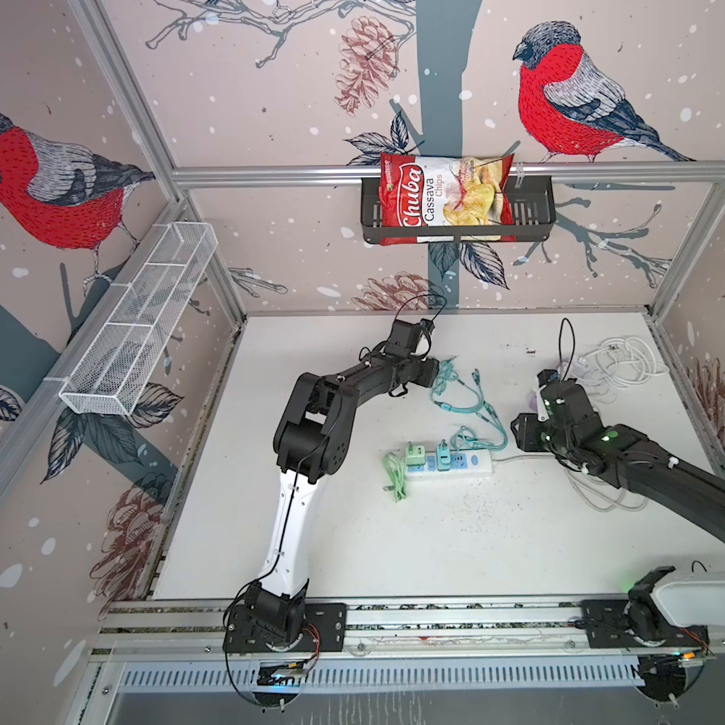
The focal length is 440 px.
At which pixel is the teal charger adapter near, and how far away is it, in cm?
(443, 452), 88.1 cm
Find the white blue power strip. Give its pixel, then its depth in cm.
(460, 461), 91.7 cm
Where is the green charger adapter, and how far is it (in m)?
(416, 454), 0.881 m
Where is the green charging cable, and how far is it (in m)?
(397, 470), 0.906 m
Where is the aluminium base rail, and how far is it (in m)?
(411, 647), 0.728 m
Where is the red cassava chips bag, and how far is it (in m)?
(425, 200), 0.909 m
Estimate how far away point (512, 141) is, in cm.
94.9
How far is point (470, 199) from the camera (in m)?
0.909
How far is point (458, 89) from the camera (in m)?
0.875
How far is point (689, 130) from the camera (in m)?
0.916
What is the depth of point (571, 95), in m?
0.884
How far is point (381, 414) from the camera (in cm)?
103.0
